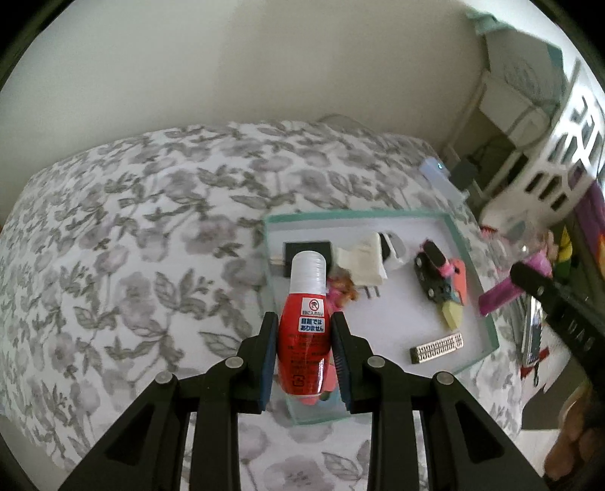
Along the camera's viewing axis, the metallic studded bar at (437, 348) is 23 cm out.
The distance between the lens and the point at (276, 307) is 24 cm.
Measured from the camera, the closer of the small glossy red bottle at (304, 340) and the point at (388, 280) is the small glossy red bottle at (304, 340).
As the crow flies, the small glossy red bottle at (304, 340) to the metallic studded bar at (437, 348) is 21 cm.
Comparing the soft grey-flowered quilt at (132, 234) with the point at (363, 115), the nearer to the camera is the soft grey-flowered quilt at (132, 234).
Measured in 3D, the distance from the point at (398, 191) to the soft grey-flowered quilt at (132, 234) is 43 cm.
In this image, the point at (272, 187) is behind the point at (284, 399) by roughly 13 cm.
